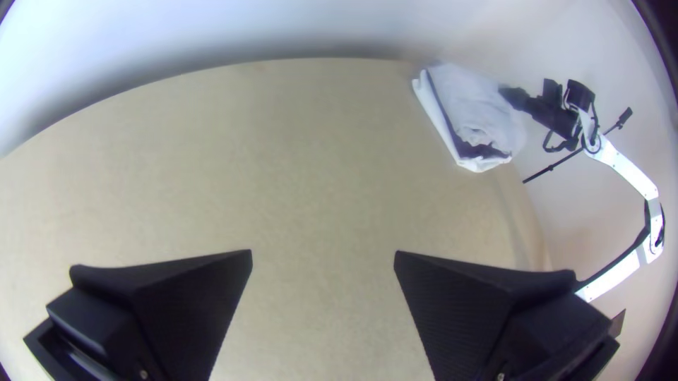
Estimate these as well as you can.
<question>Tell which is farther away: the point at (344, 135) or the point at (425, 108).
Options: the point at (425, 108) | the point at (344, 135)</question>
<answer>the point at (425, 108)</answer>
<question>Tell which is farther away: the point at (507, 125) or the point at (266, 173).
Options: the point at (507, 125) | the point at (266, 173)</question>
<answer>the point at (507, 125)</answer>
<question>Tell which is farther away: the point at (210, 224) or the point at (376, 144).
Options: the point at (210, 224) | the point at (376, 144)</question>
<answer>the point at (376, 144)</answer>
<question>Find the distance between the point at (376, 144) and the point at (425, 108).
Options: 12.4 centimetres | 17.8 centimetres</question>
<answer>17.8 centimetres</answer>
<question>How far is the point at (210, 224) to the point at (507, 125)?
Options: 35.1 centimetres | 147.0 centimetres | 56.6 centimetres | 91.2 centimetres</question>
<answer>56.6 centimetres</answer>
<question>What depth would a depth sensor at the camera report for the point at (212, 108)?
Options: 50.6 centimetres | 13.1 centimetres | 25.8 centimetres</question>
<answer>25.8 centimetres</answer>
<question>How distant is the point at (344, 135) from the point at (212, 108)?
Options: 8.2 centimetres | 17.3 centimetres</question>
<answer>17.3 centimetres</answer>
